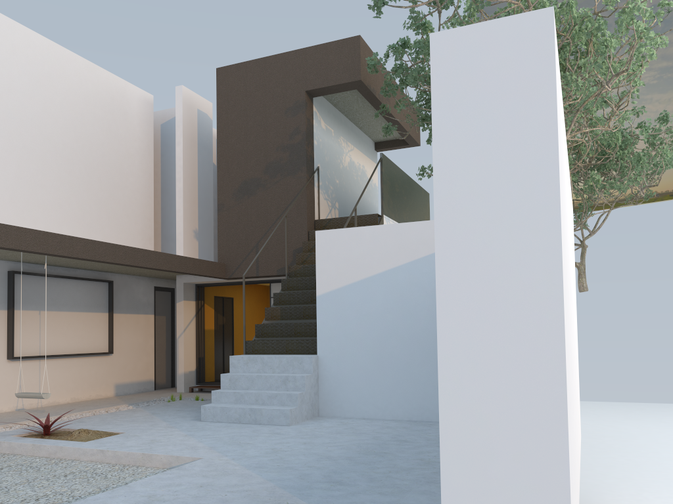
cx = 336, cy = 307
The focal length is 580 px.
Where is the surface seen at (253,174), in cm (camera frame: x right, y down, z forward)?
(-142, -227, 994)

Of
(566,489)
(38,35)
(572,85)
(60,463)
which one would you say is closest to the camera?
(566,489)

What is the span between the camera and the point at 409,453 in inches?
187

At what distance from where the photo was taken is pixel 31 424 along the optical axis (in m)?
7.29

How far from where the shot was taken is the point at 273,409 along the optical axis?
20.8ft

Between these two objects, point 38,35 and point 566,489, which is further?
point 38,35

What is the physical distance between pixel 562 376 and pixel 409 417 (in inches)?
176

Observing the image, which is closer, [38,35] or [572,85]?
[572,85]

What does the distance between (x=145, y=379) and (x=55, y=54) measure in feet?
18.9

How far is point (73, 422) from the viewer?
6767mm

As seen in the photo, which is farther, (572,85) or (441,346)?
(572,85)

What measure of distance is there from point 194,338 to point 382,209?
4.41 metres

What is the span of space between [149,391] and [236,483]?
304 inches

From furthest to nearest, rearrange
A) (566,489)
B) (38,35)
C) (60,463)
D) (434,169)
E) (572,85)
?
1. (38,35)
2. (572,85)
3. (60,463)
4. (434,169)
5. (566,489)

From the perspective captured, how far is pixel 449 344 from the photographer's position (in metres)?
2.34

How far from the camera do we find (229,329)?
12.2 metres

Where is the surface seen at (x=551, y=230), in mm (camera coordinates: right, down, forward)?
(816, -292, 2207)

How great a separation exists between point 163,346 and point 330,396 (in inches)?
226

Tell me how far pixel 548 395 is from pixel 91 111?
997 cm

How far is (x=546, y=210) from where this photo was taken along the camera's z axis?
87.2 inches

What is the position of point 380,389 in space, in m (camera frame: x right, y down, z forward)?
(0.50, 0.95, 6.68)

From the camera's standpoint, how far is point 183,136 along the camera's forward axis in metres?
11.0

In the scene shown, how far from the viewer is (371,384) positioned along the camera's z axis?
22.0ft
